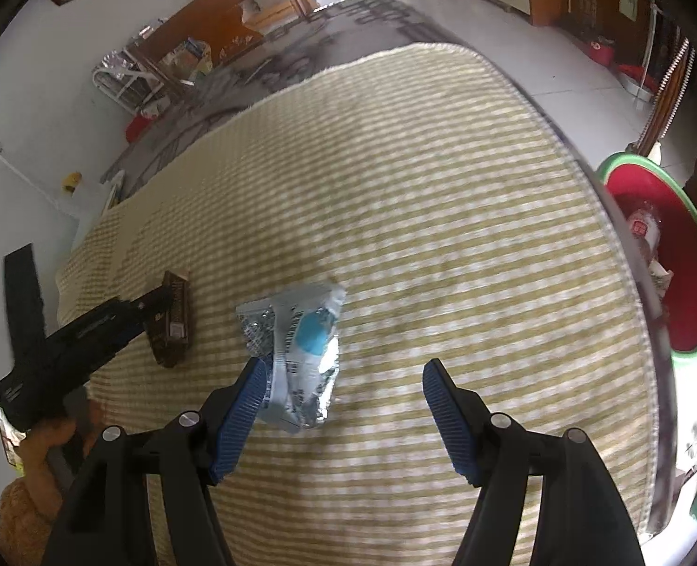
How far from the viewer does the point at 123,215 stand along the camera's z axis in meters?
0.370

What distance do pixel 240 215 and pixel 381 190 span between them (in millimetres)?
129

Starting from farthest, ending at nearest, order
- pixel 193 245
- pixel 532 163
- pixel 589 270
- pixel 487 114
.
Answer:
pixel 193 245
pixel 487 114
pixel 532 163
pixel 589 270

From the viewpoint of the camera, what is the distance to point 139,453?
0.182 feet

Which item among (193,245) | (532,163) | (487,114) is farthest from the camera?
(193,245)

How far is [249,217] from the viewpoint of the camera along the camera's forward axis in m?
0.236

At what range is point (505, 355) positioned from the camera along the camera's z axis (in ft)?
0.451

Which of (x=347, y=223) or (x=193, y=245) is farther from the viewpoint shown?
(x=193, y=245)

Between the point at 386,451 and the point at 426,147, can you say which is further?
the point at 426,147

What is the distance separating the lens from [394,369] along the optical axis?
158mm

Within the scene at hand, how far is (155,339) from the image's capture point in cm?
20.6

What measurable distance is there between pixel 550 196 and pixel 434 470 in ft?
0.608

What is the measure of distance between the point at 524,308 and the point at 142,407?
0.358 metres

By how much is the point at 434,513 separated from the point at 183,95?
0.792 metres

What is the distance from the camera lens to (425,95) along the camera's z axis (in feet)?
0.687

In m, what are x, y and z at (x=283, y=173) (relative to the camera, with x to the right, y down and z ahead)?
(-0.057, -0.098, 0.237)

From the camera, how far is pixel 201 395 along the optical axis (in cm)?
20.3

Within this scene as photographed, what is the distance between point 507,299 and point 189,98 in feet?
2.147

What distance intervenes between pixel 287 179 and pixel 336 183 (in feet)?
0.166

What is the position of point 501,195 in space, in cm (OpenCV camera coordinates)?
(10.0, -5.8, 16.3)

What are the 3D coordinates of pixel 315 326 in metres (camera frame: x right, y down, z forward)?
(-0.018, 0.024, 0.154)

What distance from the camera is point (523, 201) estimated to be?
15.6 cm

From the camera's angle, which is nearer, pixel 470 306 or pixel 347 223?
pixel 470 306
